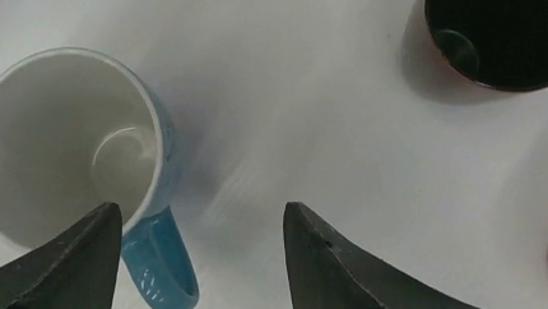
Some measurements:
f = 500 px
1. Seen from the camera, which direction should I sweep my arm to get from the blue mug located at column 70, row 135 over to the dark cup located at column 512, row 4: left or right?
right
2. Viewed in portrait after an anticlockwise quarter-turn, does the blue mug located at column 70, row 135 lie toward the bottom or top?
bottom
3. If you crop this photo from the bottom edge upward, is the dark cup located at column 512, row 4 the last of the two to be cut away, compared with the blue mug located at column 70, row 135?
yes
